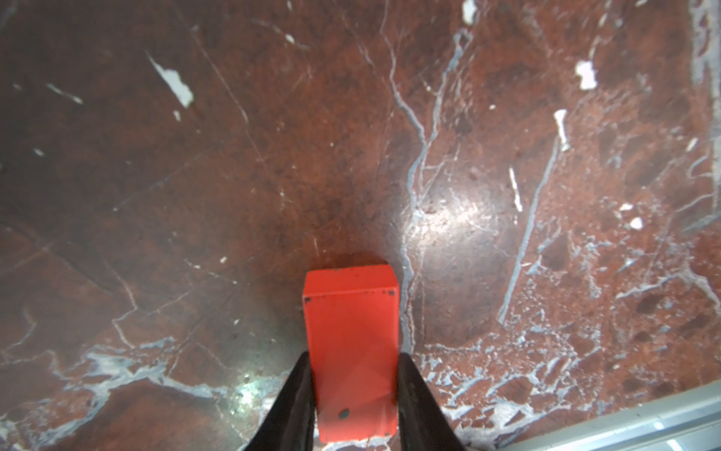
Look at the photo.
measured depth of point 566,40	72 mm.
distance camera to point 349,188	81 mm.
nearer to lens (point 588,293 / point 214,46)	Point 214,46.
depth of point 85,277	84 mm.
true distance point 214,46 to point 588,293	151 mm.
